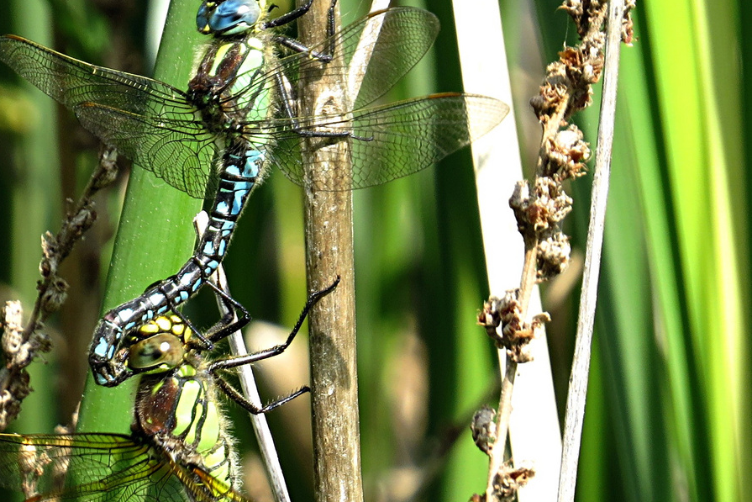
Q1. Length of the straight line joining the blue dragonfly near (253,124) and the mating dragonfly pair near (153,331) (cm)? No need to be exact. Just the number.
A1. 3

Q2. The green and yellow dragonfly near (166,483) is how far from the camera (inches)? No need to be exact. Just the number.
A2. 8

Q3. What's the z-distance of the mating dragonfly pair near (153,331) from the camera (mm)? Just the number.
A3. 212

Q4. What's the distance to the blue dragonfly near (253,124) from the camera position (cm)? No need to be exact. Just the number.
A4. 21

